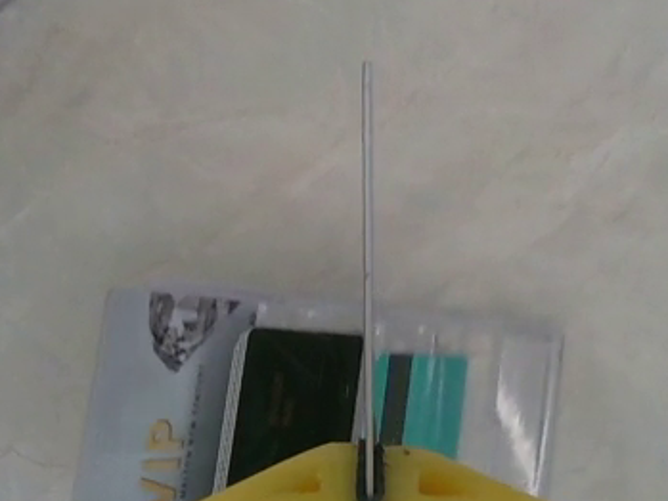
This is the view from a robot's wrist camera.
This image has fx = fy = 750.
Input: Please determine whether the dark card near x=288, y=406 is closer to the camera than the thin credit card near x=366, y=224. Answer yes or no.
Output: Yes
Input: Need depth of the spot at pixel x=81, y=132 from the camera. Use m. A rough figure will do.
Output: 0.30 m
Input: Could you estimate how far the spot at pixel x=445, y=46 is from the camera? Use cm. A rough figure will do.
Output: 27 cm
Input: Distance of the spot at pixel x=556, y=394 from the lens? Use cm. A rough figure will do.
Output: 24 cm
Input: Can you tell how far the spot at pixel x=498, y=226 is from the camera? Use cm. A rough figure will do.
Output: 25 cm
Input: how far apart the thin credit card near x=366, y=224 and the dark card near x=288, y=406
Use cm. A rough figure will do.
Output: 8 cm
